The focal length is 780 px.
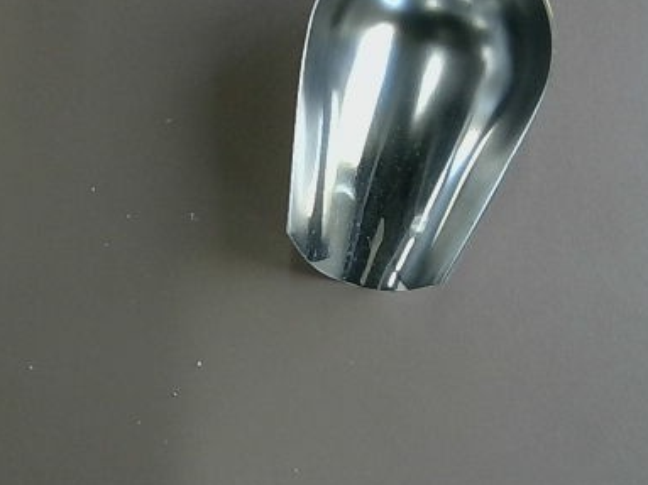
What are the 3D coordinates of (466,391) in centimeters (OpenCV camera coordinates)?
(6.2, 6.5, 33.9)

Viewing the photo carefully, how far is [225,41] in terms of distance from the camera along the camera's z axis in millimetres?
341

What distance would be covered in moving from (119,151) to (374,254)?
0.387 feet

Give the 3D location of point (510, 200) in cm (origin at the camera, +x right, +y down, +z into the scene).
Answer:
(8.2, -1.9, 34.2)

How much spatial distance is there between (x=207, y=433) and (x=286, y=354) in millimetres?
47

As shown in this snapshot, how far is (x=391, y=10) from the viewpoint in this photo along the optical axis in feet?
1.044

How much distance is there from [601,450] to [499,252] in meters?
0.097

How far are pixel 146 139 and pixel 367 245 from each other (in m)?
0.106

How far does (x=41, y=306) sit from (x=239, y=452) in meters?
0.104

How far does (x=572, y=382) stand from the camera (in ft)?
1.118

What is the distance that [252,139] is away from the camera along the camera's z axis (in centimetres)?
34.0

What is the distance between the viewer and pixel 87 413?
0.334 metres

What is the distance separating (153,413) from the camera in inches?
13.18

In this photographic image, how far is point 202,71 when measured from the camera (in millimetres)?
340

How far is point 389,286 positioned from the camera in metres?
0.333

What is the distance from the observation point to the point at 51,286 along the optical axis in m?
0.335

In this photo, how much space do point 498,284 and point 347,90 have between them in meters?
0.107

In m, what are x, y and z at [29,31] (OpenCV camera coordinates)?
(-0.126, -0.091, 0.338)
